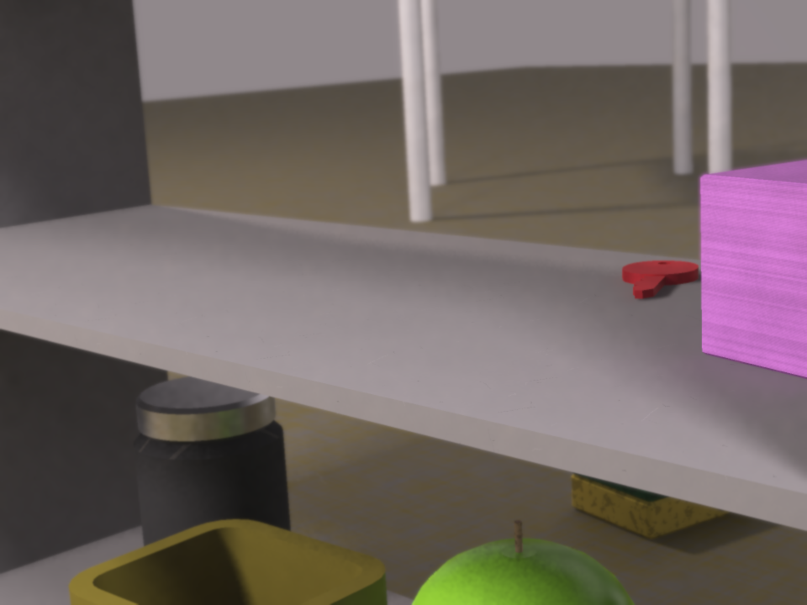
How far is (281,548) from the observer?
19.53 inches

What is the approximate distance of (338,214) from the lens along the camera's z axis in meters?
1.84

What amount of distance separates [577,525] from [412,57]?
1.10 m

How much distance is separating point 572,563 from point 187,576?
151 mm

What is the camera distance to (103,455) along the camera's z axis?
26.66 inches

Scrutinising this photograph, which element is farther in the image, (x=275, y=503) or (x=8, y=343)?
(x=8, y=343)

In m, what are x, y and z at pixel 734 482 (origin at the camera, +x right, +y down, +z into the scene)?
(0.059, 0.032, 0.243)

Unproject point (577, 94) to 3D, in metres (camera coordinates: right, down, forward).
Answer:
(0.538, -0.642, 4.192)

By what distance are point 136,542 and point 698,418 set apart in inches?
17.74

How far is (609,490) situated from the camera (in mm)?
677

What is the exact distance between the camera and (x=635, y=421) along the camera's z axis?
0.28 meters

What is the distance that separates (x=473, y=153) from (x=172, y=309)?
7.148ft

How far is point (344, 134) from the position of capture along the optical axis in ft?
10.39

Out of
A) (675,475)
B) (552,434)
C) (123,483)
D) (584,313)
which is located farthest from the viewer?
(123,483)

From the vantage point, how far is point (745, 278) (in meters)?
0.31

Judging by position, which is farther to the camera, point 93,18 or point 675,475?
point 93,18

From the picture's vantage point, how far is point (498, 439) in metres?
0.28

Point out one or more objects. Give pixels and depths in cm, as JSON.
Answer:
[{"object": "key", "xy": [657, 276], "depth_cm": 41.3}]
